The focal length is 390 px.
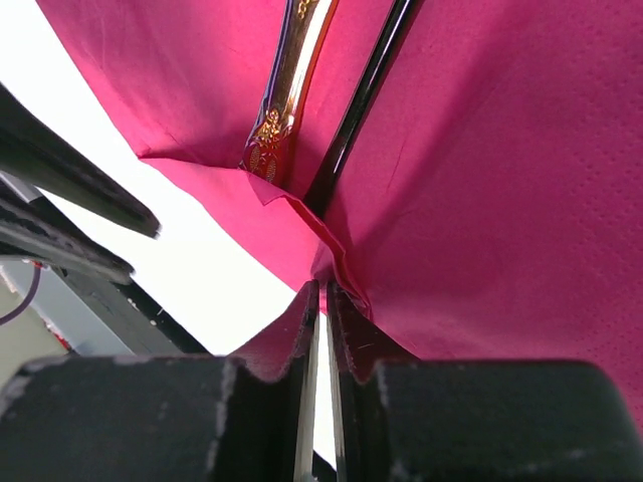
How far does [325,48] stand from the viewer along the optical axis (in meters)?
0.098

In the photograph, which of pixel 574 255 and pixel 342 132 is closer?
pixel 574 255

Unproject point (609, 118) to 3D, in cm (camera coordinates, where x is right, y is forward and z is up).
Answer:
(5.1, 7.0, 2.3)

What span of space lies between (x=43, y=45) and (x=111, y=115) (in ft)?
0.196

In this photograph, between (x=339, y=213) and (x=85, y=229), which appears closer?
(x=339, y=213)

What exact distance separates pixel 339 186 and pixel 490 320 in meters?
0.059

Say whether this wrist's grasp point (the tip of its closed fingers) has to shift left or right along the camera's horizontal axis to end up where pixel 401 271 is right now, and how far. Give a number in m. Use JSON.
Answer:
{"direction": "right", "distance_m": 0.024}

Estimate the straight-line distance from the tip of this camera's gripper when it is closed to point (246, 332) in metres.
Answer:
0.095

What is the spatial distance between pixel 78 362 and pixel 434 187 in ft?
0.278

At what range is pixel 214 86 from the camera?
13.0 centimetres

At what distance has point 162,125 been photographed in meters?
0.158

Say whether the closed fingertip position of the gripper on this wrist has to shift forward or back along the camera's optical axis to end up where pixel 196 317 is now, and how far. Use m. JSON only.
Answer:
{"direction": "forward", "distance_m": 0.113}

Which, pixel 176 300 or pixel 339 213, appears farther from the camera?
pixel 176 300

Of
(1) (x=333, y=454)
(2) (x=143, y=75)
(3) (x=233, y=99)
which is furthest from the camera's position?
(1) (x=333, y=454)

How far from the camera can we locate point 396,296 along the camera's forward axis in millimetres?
128

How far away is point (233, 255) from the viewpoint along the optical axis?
18.6 cm

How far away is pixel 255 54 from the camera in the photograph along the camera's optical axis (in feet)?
0.369

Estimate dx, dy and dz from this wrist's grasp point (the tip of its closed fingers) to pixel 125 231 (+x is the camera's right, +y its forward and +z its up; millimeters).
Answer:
(-131, 107, 25)

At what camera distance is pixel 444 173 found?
0.095 m

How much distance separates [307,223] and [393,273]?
32mm

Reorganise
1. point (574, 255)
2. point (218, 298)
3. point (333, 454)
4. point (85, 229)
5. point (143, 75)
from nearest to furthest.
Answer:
point (574, 255)
point (143, 75)
point (218, 298)
point (333, 454)
point (85, 229)

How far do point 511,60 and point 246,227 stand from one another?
4.17 inches

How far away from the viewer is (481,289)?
107 mm

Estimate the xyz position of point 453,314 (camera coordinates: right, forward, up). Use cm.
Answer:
(3.8, 11.8, -2.1)

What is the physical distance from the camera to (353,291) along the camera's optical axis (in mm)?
137

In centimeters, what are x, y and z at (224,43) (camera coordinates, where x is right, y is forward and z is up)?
(-3.0, 11.7, 6.0)

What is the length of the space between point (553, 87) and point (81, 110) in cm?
21.3
